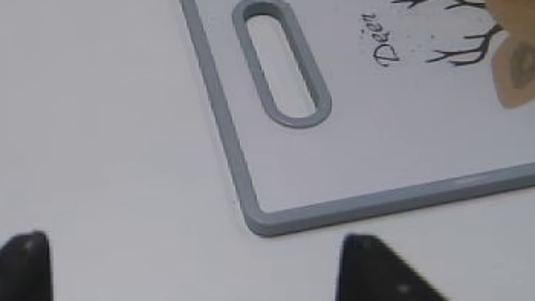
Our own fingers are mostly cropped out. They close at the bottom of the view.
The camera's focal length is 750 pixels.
How far is the cutting board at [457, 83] in front of your fingers, counting only the gripper's forward direction? Report lengths in inches. Leave out the unit.
=> 12.3
Relative to my gripper, is the cutting board on the left or the right?
=> right
